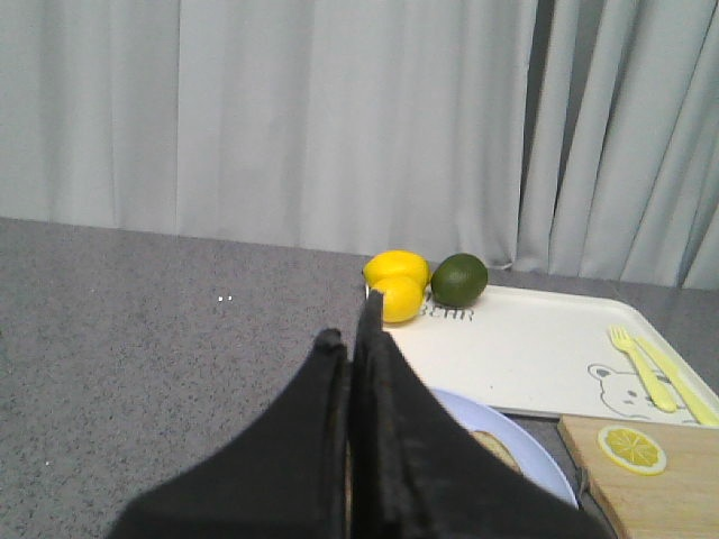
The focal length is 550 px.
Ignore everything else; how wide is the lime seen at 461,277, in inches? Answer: Maybe 3.1 in.
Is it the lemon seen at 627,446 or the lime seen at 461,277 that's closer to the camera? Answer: The lemon is nearer the lens.
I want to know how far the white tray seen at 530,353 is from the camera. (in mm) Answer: Looks like 655 mm.
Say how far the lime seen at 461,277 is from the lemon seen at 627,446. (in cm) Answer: About 27.3 cm apart.
